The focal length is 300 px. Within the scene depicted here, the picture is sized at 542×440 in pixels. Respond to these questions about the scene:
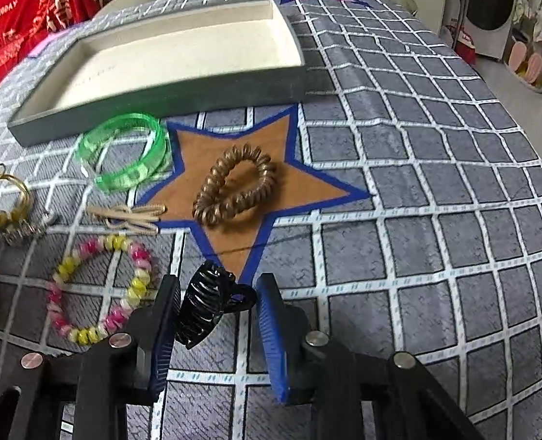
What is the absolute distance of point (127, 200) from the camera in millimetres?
182

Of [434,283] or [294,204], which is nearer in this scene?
[434,283]

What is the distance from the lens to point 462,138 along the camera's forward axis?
20.7 centimetres

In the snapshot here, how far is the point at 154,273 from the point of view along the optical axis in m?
0.155

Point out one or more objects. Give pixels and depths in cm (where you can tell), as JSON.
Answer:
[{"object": "beige hair tie", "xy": [129, 215]}, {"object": "tray", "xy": [146, 106], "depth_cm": 21.2}, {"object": "brown spiral hair tie", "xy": [237, 186]}]

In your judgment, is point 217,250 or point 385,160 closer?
point 217,250

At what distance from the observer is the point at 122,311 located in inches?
5.35

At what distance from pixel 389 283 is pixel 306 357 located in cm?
9.2

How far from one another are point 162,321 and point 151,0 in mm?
1042

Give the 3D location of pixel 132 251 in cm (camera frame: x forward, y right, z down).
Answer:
(15.7, -7.8, 1.8)

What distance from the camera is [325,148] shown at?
7.87 inches

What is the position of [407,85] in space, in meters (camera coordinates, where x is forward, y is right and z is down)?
(0.246, 0.137, -0.125)

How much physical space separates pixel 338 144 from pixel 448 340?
0.473ft

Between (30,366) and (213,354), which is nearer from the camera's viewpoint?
(30,366)

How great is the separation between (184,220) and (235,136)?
76mm

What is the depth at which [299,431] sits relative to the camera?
112mm

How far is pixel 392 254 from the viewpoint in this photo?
0.514 feet

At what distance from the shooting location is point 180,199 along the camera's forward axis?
0.181 m
